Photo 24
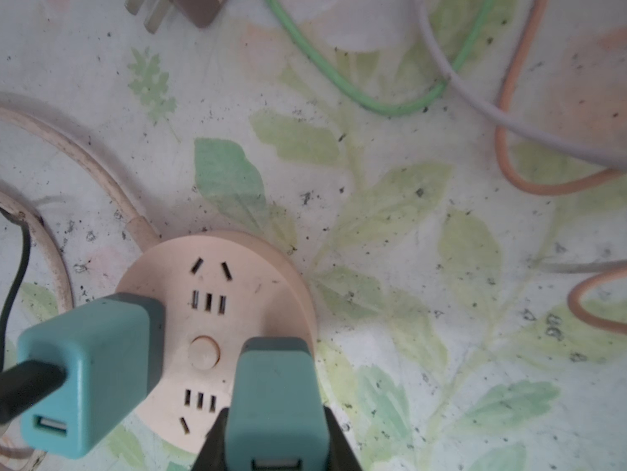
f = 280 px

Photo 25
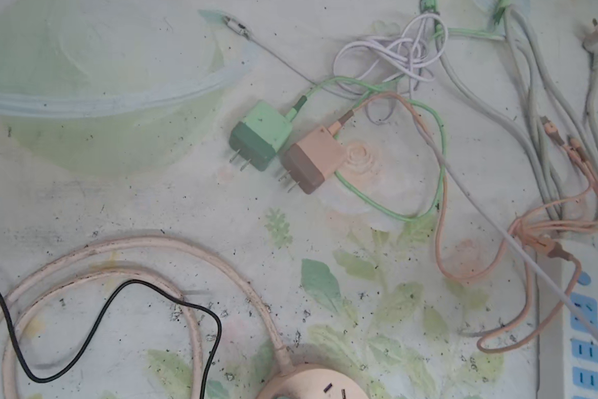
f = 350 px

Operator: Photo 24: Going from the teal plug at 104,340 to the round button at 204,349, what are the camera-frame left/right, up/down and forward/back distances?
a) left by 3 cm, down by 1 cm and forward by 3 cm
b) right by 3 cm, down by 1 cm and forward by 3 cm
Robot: b
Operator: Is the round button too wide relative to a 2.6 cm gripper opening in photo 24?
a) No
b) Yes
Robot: a
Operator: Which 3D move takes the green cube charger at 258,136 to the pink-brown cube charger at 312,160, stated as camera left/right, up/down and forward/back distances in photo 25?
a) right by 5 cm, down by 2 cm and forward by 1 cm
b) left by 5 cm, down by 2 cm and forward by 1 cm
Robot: a
